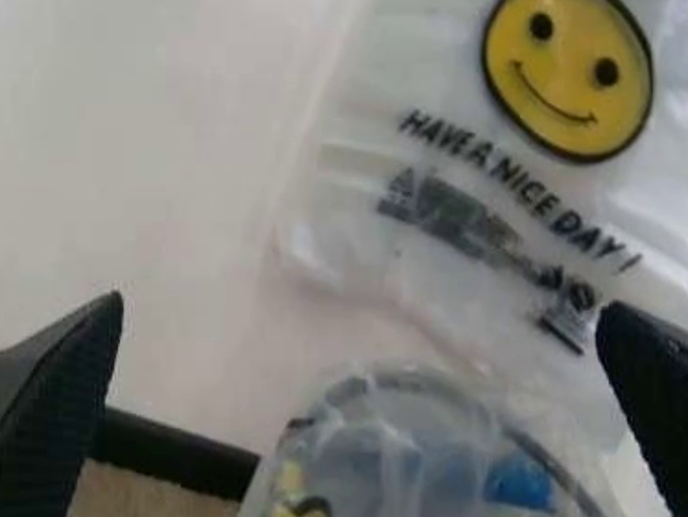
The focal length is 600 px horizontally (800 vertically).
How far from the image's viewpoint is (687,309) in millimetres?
452

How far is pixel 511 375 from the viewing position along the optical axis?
0.510m

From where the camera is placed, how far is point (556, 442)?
395mm

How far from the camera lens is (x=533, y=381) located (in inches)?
19.75
